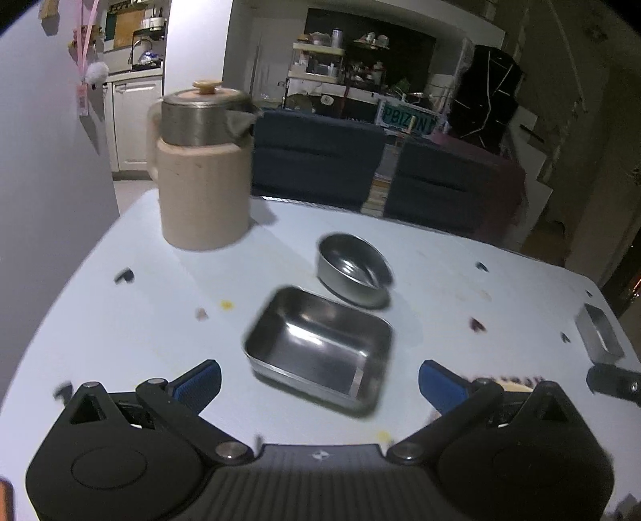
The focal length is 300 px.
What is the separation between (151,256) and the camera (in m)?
0.38

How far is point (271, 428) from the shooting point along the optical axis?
0.773 feet

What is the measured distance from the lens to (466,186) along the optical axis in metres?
0.86

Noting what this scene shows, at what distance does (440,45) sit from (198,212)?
2.11 meters

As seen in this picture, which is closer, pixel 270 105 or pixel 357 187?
pixel 357 187

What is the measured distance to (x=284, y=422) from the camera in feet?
0.80

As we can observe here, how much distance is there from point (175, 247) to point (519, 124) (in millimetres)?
2154

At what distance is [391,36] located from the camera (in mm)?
1550

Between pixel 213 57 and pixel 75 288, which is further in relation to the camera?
pixel 213 57

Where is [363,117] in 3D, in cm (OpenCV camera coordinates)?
(27.0, -91.8, 174.2)

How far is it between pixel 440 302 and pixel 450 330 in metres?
0.05

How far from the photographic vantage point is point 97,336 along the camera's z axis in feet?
0.86

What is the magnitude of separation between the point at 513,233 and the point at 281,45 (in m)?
2.33

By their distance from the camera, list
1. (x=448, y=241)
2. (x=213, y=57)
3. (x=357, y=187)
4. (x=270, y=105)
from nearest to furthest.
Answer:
(x=448, y=241) → (x=357, y=187) → (x=213, y=57) → (x=270, y=105)

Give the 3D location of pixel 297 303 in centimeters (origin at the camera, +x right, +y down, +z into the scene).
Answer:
(-2.5, 4.6, 32.0)

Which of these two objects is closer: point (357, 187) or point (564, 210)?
point (357, 187)

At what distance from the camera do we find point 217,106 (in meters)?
0.30

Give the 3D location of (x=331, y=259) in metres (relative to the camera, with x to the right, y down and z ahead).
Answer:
(0.015, -0.002, 0.412)

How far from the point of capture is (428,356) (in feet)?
1.08

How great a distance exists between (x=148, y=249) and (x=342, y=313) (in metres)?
0.29

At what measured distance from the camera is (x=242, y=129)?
333mm

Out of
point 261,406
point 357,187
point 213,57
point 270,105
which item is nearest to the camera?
point 261,406

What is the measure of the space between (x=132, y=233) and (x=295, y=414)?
14.53 inches
